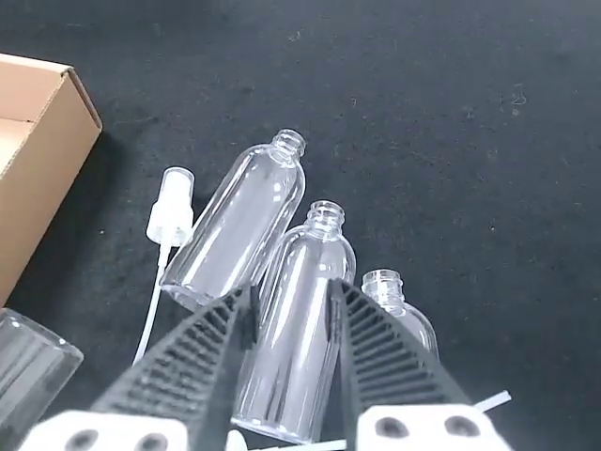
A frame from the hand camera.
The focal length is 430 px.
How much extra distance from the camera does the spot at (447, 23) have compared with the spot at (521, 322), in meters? 0.082 m.
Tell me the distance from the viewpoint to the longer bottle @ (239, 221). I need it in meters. 0.200 m.
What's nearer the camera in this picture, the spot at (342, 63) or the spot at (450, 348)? The spot at (450, 348).
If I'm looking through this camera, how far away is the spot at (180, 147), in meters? 0.248 m.
